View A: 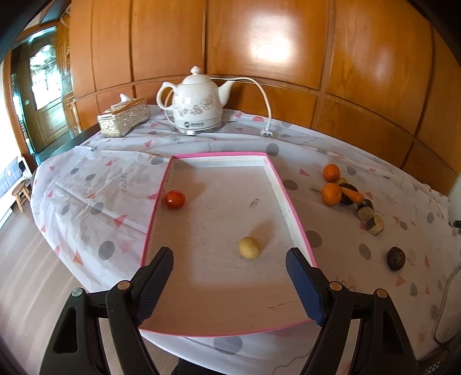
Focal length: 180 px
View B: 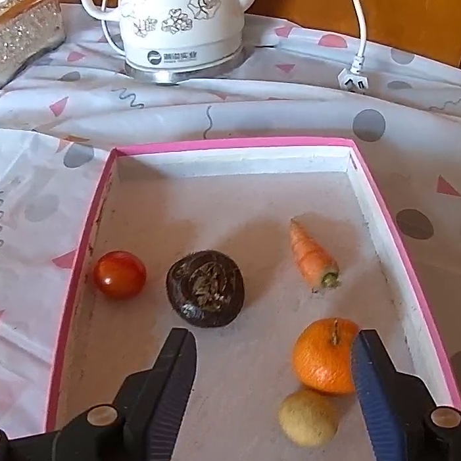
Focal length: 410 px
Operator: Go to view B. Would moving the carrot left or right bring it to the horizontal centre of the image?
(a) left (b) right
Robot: a
